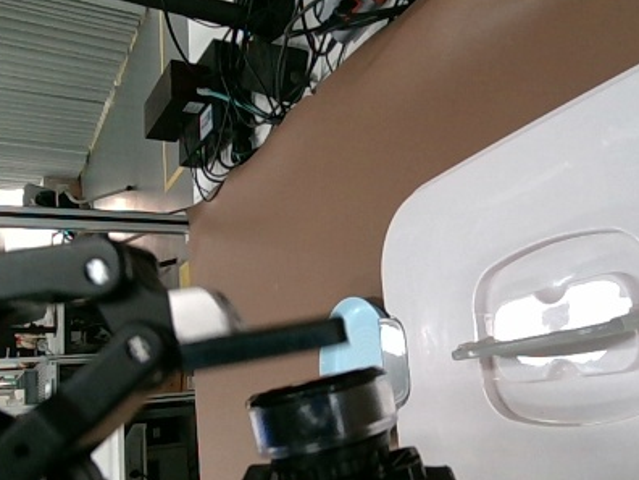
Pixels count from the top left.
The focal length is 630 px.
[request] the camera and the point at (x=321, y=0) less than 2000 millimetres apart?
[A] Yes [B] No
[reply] A
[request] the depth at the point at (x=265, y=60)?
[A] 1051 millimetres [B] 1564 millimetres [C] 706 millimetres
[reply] A
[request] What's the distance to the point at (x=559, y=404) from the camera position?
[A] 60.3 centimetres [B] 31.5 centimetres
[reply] B
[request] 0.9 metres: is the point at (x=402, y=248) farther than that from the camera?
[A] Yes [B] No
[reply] B
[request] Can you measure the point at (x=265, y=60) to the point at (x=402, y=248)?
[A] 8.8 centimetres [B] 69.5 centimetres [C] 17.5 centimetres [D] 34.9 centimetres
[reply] B
